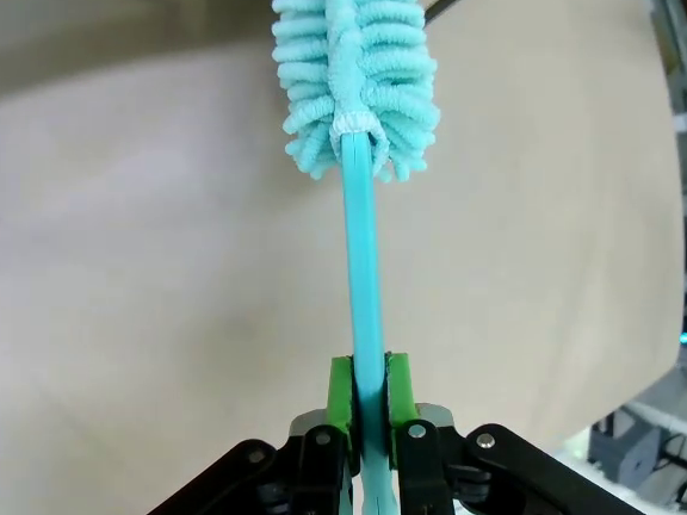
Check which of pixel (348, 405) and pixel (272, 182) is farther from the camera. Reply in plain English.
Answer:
Between pixel (348, 405) and pixel (272, 182), the one lying at greater depth is pixel (272, 182).
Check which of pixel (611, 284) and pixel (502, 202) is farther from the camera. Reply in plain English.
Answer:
Between pixel (611, 284) and pixel (502, 202), the one lying at greater depth is pixel (611, 284).
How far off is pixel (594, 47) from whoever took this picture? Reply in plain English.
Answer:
Pixel (594, 47) appears at a camera distance of 37.5 cm.
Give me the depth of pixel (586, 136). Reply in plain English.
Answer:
Pixel (586, 136) appears at a camera distance of 37.7 cm.
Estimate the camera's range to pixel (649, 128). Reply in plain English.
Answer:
The scene depth at pixel (649, 128) is 41.4 cm.
